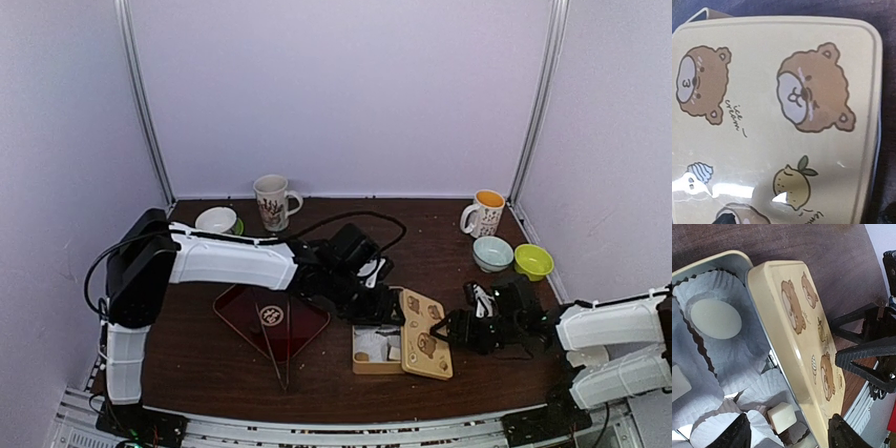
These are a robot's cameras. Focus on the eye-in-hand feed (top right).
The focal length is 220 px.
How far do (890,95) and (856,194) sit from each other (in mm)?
47

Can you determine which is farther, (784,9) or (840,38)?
(784,9)

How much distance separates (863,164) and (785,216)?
0.046 metres

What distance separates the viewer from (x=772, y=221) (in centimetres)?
10.1

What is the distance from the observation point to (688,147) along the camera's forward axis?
113mm

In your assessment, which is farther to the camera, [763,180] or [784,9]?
[784,9]

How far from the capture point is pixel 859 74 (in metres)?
0.085

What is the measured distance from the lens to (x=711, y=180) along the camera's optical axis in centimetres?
11.1

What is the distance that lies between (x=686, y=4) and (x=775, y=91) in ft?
1.123

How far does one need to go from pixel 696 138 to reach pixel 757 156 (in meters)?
0.037

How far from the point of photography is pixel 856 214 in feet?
0.284

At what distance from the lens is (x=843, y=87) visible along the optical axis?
87mm

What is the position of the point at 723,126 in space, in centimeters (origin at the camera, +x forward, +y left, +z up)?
(10.6, 3.0, -0.7)

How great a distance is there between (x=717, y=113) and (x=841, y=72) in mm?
63

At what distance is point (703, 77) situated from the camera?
107mm

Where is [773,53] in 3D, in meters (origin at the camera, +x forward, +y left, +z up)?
(0.096, 0.005, 0.027)

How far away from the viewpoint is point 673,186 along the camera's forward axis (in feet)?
0.391

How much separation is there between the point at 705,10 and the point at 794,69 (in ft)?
0.262

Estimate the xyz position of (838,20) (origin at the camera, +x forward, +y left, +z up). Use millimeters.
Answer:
(88, -23, 40)

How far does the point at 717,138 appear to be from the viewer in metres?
0.107

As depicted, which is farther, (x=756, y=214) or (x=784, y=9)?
(x=784, y=9)
